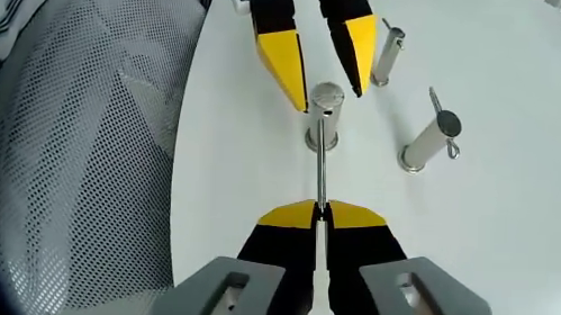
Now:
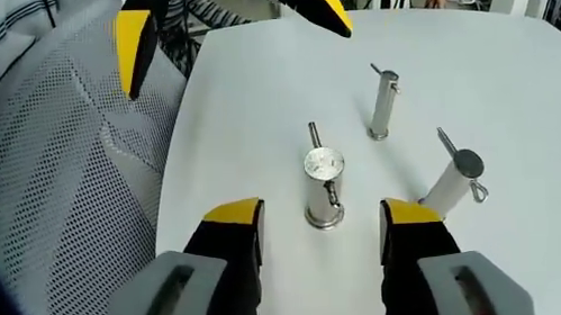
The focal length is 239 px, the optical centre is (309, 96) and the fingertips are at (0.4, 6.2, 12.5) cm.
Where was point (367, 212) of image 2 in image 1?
[358, 144]
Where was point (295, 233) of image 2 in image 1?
[294, 153]
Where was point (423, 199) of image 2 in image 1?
[408, 146]
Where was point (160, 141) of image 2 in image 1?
[175, 69]
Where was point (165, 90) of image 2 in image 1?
[183, 19]
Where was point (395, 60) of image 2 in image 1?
[405, 14]
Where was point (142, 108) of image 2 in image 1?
[160, 38]
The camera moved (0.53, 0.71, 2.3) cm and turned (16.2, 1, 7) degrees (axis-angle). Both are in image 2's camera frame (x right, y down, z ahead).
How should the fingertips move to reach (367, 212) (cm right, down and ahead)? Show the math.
In image 1: (358, 144)
Lens distortion: too large to triangulate
Depth ≈ 14.9 cm
Right of the camera ≈ 4.0 cm
Down from the camera ≈ 8.0 cm
Offset = (right, down, depth) − fingertips = (4.0, 8.0, 14.9) − (0.4, 6.2, 12.5) = (3.6, 1.8, 2.4) cm
Between the fingers? no
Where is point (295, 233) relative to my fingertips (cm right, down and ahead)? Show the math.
In image 1: (294, 153)
Lens distortion: too large to triangulate
Depth ≈ 13.9 cm
Right of the camera ≈ -1.0 cm
Down from the camera ≈ 9.1 cm
Offset = (right, down, depth) − fingertips = (-1.0, 9.1, 13.9) − (0.4, 6.2, 12.5) = (-1.4, 2.9, 1.4) cm
Between the fingers? no
